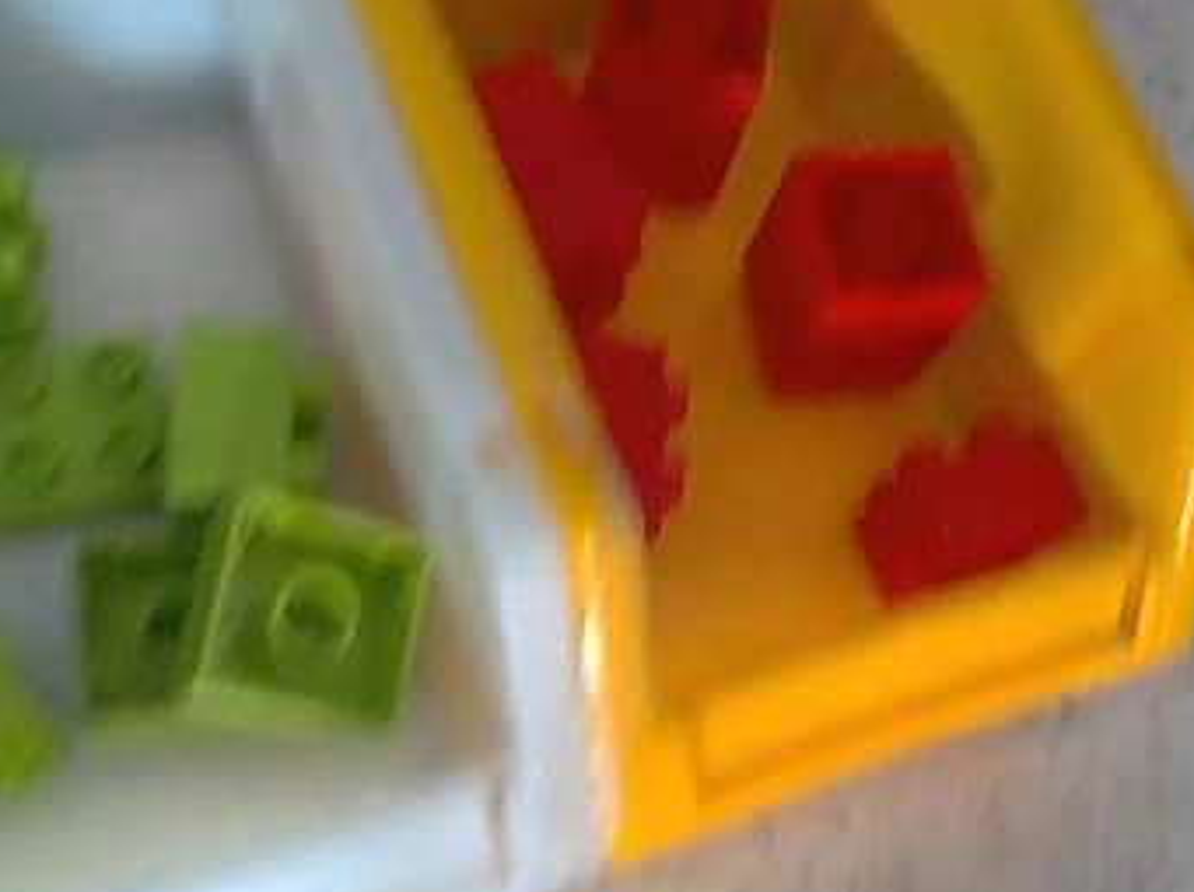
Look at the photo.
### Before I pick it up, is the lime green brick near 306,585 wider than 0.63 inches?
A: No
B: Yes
B

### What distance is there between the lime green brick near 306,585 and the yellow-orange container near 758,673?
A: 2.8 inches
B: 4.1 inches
A

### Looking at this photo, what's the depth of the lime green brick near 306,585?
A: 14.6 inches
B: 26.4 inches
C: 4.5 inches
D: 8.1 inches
D

